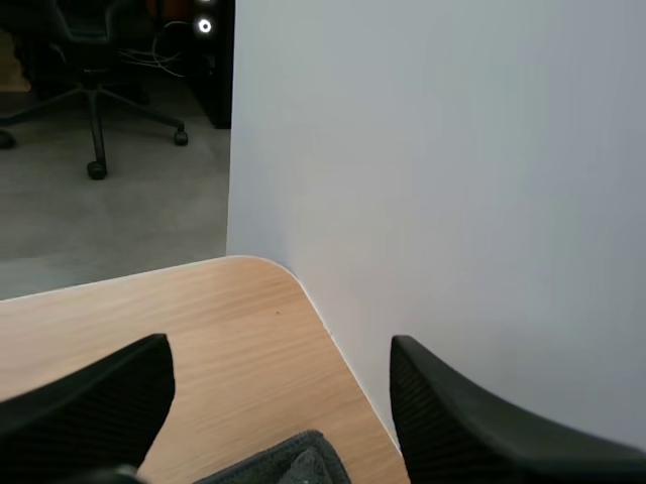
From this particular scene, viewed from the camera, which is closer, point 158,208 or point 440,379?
point 440,379

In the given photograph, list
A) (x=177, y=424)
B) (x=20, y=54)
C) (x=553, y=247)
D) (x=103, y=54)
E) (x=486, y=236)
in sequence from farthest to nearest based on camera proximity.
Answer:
(x=20, y=54)
(x=103, y=54)
(x=177, y=424)
(x=486, y=236)
(x=553, y=247)

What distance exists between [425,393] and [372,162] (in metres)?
0.13

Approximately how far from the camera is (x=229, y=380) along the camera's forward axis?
0.762 feet

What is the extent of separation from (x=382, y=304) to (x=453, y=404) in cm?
14.2

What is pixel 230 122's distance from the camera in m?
1.80

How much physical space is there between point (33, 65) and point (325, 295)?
2.05 meters

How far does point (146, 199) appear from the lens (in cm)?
135.5

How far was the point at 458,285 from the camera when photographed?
16.2 cm

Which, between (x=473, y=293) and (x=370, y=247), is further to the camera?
(x=370, y=247)

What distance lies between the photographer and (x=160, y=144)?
5.298 feet

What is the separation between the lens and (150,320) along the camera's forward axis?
25.0cm

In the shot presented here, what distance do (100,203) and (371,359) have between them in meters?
1.33

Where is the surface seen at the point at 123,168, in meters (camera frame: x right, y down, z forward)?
(-0.759, -0.286, 1.448)

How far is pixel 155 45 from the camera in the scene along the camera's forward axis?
6.744 feet

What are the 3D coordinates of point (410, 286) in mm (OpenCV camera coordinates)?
(40, 20, 189)

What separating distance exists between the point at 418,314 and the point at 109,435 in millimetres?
138

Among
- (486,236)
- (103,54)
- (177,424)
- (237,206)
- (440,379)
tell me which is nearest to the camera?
(440,379)

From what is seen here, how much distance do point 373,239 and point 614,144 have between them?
11.9 cm

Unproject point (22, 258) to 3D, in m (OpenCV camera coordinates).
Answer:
(-0.845, 0.036, 1.073)

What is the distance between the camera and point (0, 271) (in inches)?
40.53

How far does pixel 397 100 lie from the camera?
0.17 m

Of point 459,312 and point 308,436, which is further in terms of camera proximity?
point 308,436
